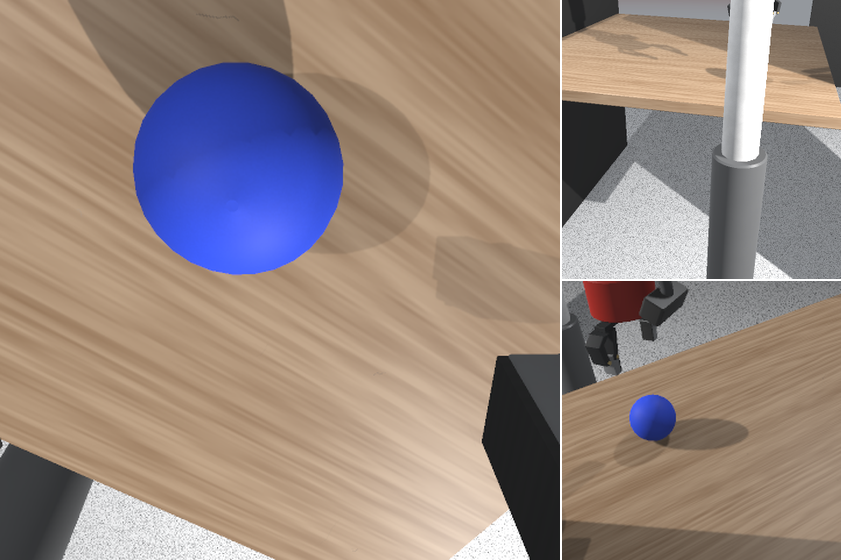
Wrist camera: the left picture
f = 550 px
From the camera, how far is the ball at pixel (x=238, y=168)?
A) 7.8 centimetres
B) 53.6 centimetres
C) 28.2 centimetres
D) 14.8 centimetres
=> D
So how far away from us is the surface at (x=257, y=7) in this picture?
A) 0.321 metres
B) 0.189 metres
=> B
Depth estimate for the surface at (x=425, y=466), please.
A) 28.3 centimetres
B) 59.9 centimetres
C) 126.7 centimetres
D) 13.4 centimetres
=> A
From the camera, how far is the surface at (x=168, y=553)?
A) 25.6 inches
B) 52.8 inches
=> B
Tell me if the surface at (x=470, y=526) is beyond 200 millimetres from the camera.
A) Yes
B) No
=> A
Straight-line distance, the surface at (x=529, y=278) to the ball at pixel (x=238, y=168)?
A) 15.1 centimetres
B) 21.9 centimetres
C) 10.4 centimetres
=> A
